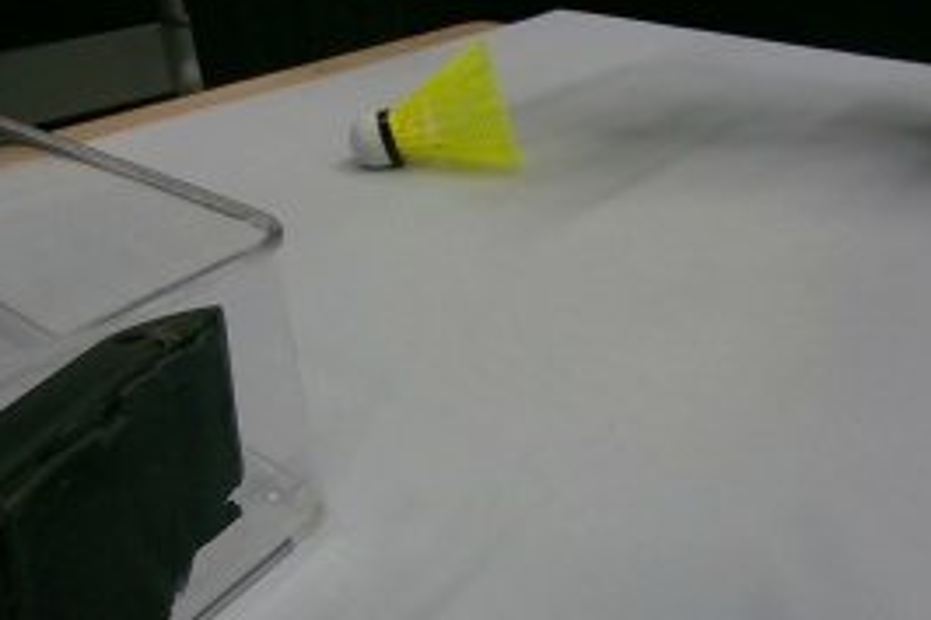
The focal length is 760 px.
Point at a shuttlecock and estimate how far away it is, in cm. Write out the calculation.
Position in the image: (442, 120)
Edge pixels: (351, 149), (502, 103)
Apparent size = √((502 − 351)² + (149 − 103)²) = 158 px
True size ≈ 7.9 cm
Depth = focal length × true size / apparent size = 760 × 7.9 / 158 = 38.0 cm
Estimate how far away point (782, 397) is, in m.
0.236
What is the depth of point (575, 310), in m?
0.277
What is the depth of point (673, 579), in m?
0.178
